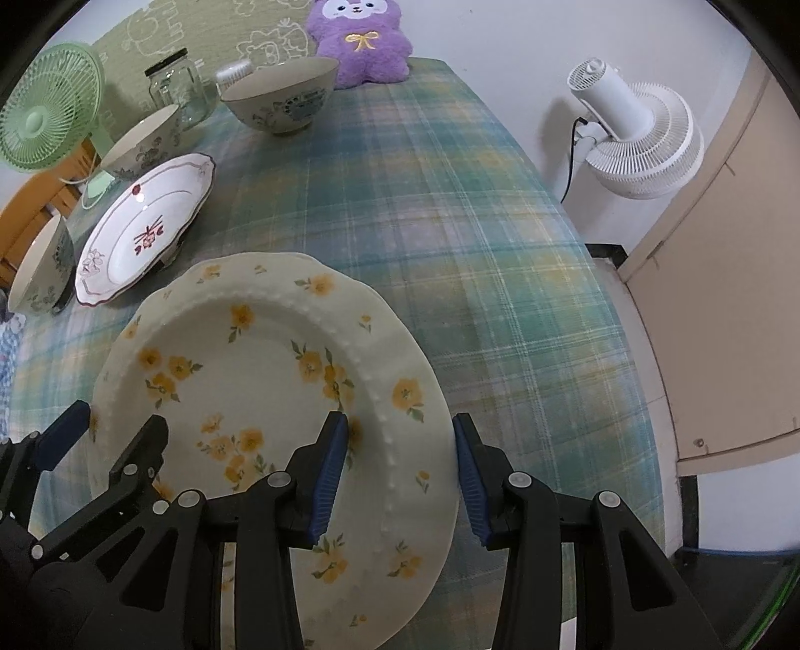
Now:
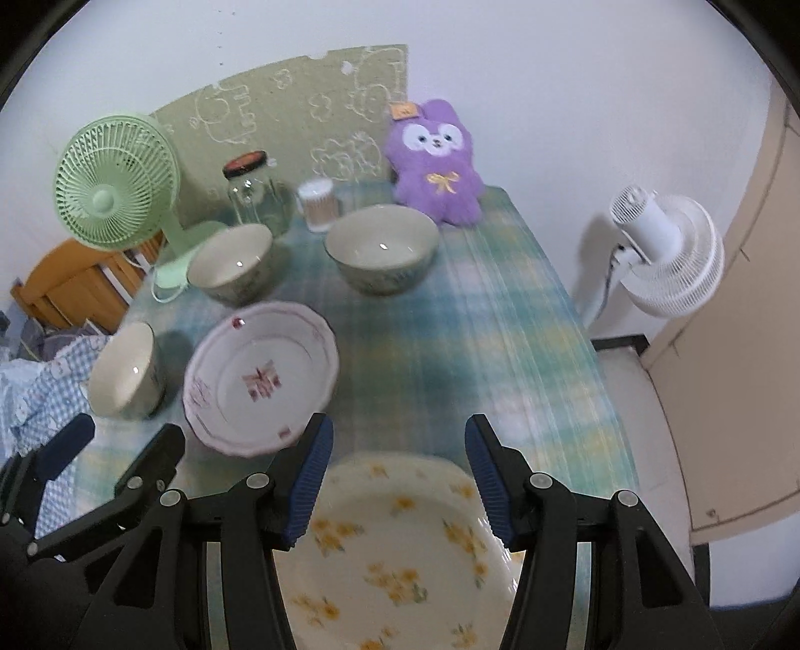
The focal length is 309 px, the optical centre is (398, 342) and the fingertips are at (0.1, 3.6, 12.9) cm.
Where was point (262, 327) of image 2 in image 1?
[159, 188]
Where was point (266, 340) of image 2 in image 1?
[160, 200]
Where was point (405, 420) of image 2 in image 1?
[278, 236]
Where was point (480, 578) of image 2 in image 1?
[351, 450]
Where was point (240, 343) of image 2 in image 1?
[138, 210]
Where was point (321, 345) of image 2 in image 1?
[200, 180]
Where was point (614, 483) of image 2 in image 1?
[586, 322]
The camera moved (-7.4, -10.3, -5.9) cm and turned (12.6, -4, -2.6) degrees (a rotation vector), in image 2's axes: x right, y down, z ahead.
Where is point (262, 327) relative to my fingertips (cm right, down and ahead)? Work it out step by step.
In image 1: (159, 188)
Lens distortion: too large to triangulate
Estimated depth ≈ 32.6 cm
Right of the camera ≈ -15.3 cm
Down from the camera ≈ -1.7 cm
Offset = (right, down, depth) - fingertips = (-15.3, -1.7, 32.6) - (0.1, 3.6, 12.9) = (-15.4, -5.3, 19.7) cm
Between the fingers? no
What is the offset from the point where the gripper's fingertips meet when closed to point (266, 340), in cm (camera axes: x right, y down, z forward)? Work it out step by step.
In image 1: (160, 200)
Lens distortion: too large to triangulate
Estimated depth ≈ 32.7 cm
Right of the camera ≈ -14.9 cm
Down from the camera ≈ -0.2 cm
Offset = (right, down, depth) - fingertips = (-14.9, -0.2, 32.7) - (0.1, 3.6, 12.9) = (-15.0, -3.8, 19.8) cm
Between the fingers? no
